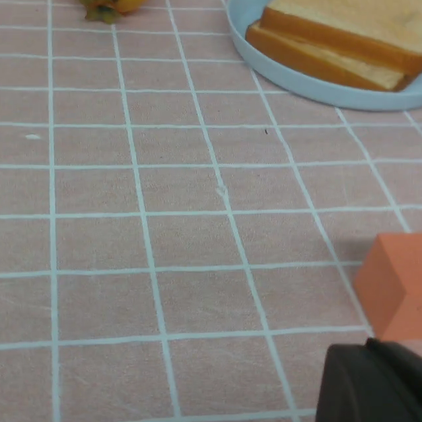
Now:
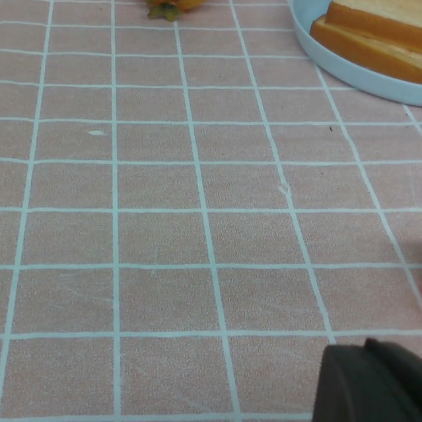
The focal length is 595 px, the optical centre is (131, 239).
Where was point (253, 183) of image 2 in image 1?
[192, 186]
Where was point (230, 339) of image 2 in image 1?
[170, 342]
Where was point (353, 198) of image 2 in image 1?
[288, 199]
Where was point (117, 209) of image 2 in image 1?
[54, 215]
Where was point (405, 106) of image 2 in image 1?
[337, 109]
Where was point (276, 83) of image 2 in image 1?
[213, 86]
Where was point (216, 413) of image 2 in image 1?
[157, 418]
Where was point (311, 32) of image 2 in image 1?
[246, 37]
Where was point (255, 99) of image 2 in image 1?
[193, 102]
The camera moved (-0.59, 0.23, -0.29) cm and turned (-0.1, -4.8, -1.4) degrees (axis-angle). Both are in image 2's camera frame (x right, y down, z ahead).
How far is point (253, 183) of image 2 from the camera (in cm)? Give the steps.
Same point in image 1: (192, 186)
Lens distortion: small
Without the rotation = (192, 186) rotated by (0.1, 4.8, 1.4) degrees = (244, 186)
Shift in x = 244 − 253 = -9 px, too small to triangulate
Depth by eye ≈ 33.6 cm
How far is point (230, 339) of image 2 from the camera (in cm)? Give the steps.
Same point in image 1: (170, 342)
Lens distortion: small
Without the rotation = (170, 342) rotated by (0.1, 4.8, 1.4) degrees = (218, 343)
Shift in x = 218 − 230 = -12 px
Pixels from centre = 218 − 131 = 87 px
Depth = (focal length × move right − pixels from centre × move ahead) / shift = (595 × (-0.59) − 87 × (-0.29)) / (-12) = (-351.05 − (-25.23)) / (-12) = -325.82 / (-12) = 27.2 cm
